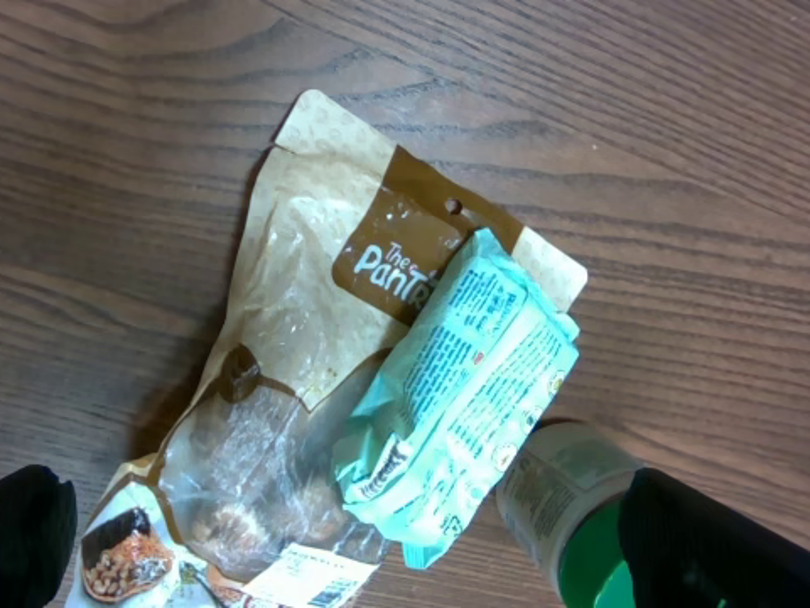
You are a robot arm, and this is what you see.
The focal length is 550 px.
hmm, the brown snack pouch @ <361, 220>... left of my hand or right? Right.
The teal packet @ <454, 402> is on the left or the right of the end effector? Right.
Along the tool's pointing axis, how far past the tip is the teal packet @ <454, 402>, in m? ~0.105m.
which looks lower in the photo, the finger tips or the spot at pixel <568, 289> The finger tips.
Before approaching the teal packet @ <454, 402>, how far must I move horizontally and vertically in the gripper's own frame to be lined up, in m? Right by 0.050m; down by 0.057m.
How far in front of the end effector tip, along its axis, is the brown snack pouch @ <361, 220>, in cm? ~13.5cm.
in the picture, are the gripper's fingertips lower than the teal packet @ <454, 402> Yes.
